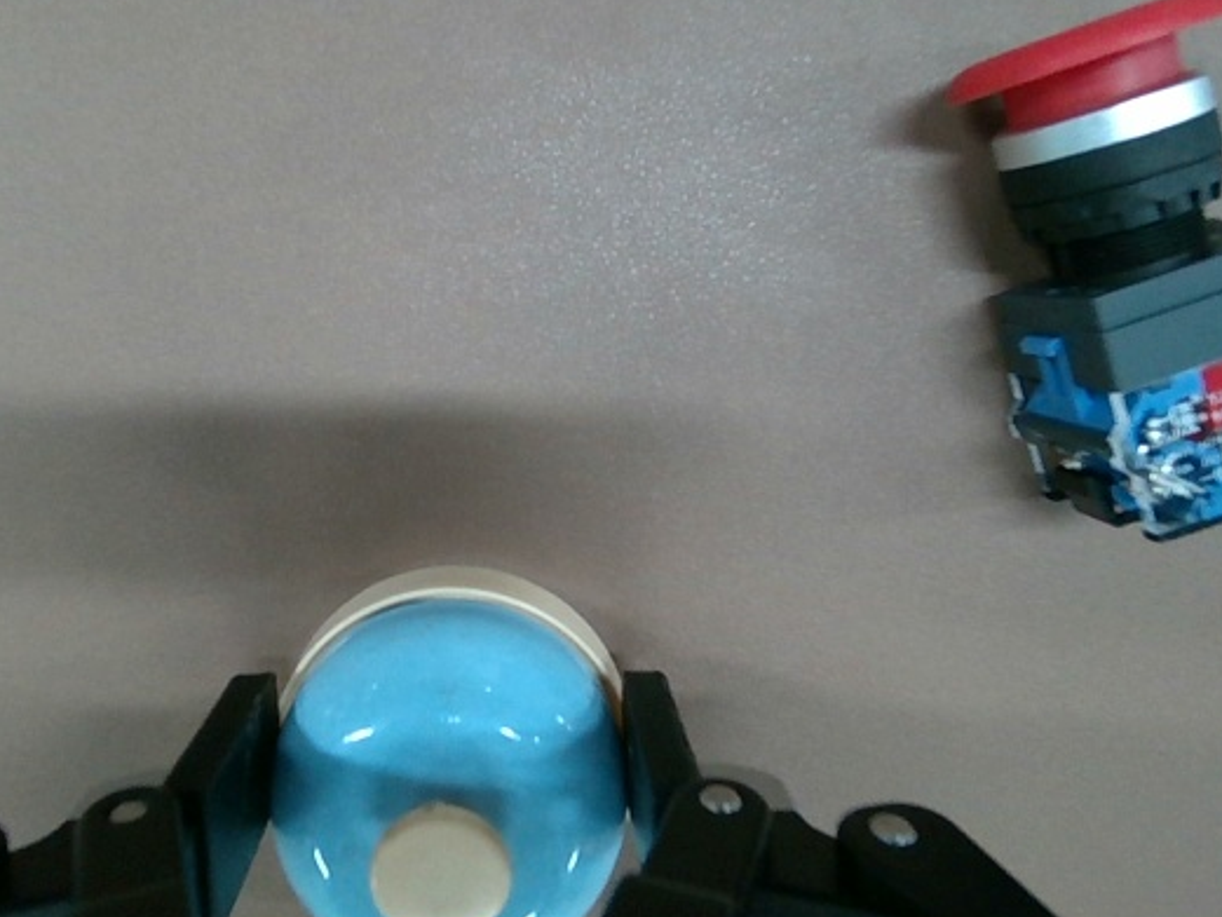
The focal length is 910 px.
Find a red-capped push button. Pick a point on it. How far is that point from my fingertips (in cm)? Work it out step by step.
Where the fingertips would meet: at (446, 714), depth ≈ 16.4 cm
Red-capped push button: at (1119, 57), depth ≈ 12.8 cm
Ahead = object depth - fingertip depth = 12.8 - 16.4 = -3.6 cm
Right of the fingertips ≈ 9.9 cm
Down from the fingertips ≈ -10.6 cm
Distance = √(ahead² + right² + down²) = √((-3.6)² + 9.9² + (-10.6)²) = 14.9 cm
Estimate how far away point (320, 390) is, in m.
0.161
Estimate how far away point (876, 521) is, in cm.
16.3
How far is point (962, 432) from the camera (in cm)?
16.2
